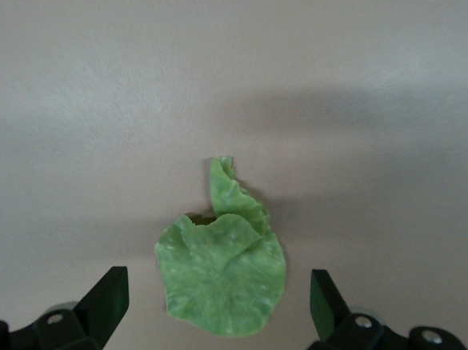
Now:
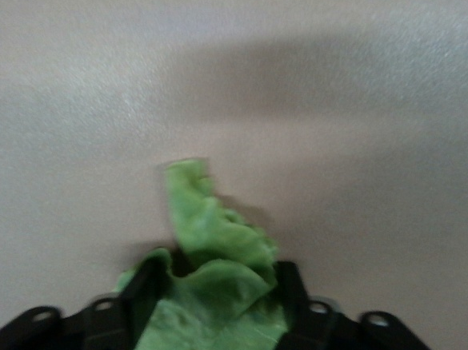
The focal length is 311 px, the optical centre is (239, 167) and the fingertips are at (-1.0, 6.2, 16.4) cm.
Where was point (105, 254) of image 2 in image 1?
[163, 210]
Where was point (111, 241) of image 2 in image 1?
[168, 202]
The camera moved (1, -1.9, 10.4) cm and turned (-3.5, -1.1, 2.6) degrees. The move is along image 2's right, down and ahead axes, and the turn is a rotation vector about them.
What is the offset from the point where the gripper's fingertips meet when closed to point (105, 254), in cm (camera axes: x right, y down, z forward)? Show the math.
Match in image 1: (163, 210)
Lens distortion: small
Without the rotation = (163, 210) rotated by (3.5, 1.1, -2.6) degrees = (171, 194)
Parallax in x = 171 - 105 = 66 px
Pixels from centre = 171 - 239 = -68 px
Depth = (focal length · move right - pixels from centre · move ahead) / parallax = (311 · 1 - (-68) · 10.4) / 66 = (311 - (-707.2)) / 66 = 1018.2 / 66 = 15.4 cm
Right of the camera = (x - centre x) · depth / focal length = (105 - 239) · 15.4 / 311 = -6.6 cm
Down from the camera = (y - centre y) · depth / focal length = (254 - 167) · 15.4 / 311 = 4.3 cm
From the fingertips = (right, down, depth) - fingertips = (-6.6, 4.3, 15.4) - (-1.0, 6.2, 16.4) = (-5.6, -1.9, -1.0) cm
Is that point where the fingertips would close? no
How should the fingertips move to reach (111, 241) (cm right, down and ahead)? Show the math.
Match in image 1: (168, 202)
Lens distortion: small
Without the rotation = (168, 202) rotated by (3.5, 1.1, -2.6) degrees = (176, 186)
Parallax in x = 176 - 111 = 65 px
Pixels from centre = 176 - 239 = -63 px
Depth = (focal length · move right - pixels from centre · move ahead) / parallax = (311 · 1 - (-63) · 10.4) / 65 = (311 - (-655.2)) / 65 = 966.2 / 65 = 14.9 cm
Right of the camera = (x - centre x) · depth / focal length = (111 - 239) · 14.9 / 311 = -6.1 cm
Down from the camera = (y - centre y) · depth / focal length = (241 - 167) · 14.9 / 311 = 3.5 cm
From the fingertips = (right, down, depth) - fingertips = (-6.1, 3.5, 14.9) - (-1.0, 6.2, 16.4) = (-5.1, -2.7, -1.5) cm
Is that point where the fingertips would close? no
